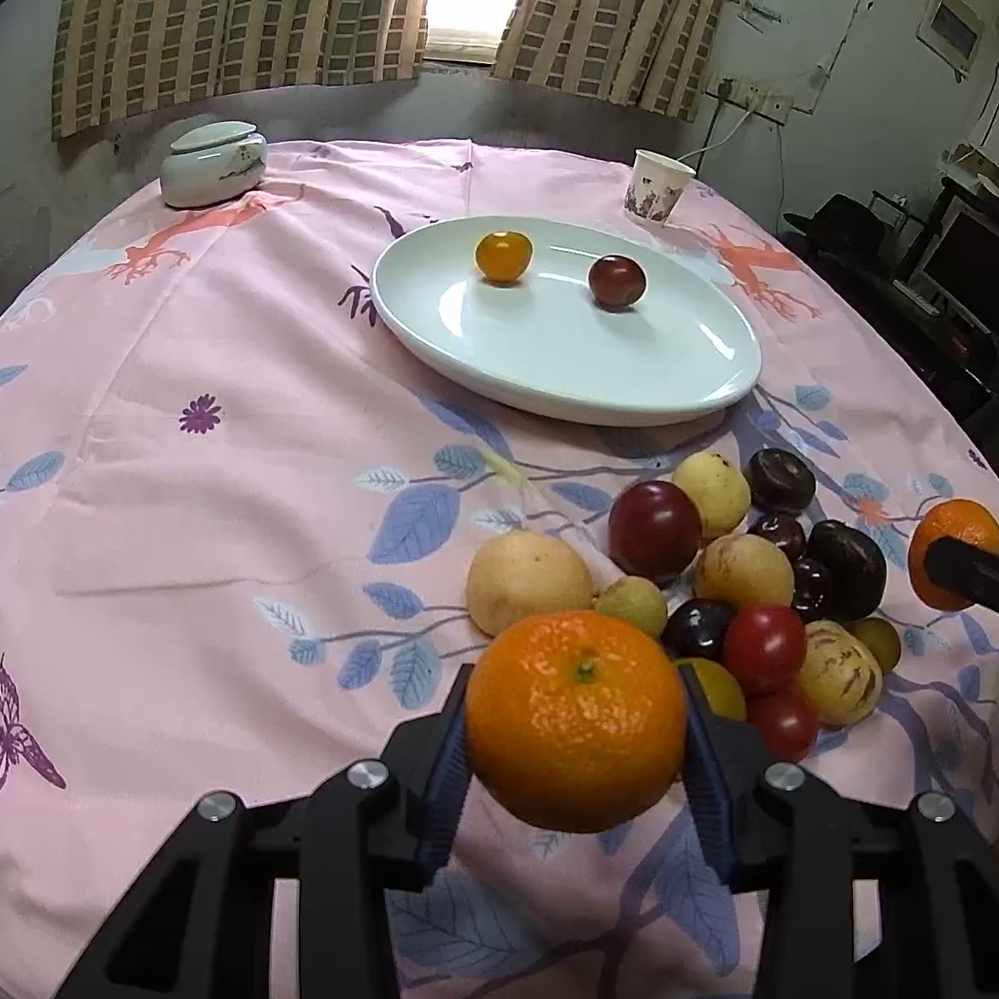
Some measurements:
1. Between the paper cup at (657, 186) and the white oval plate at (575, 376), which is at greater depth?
The farther one is the paper cup.
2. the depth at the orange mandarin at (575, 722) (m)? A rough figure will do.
Approximately 0.09 m.
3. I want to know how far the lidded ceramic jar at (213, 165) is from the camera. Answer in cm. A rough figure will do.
Around 35 cm.
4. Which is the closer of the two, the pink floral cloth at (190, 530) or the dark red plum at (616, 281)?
I'd say the pink floral cloth.
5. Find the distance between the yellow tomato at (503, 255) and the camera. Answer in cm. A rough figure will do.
The yellow tomato at (503, 255) sits about 32 cm away.
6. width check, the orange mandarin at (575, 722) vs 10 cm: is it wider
No
